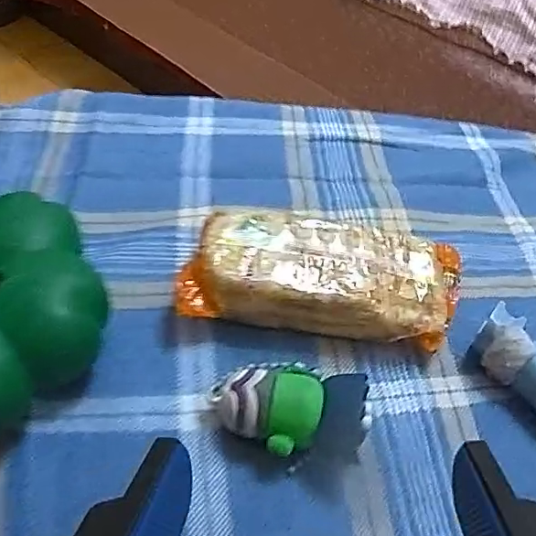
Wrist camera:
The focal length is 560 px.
**Question:** If the arm carries something sideways from the snack packet near (x=267, y=268) to the green plush near (x=27, y=322), which direction does it move across the picture, right or left?
**Answer:** left

**Question:** With pixel x increasing to the right, is the image centre's x minus the green plush near (x=27, y=322)'s x-coordinate negative or positive?
**Answer:** positive

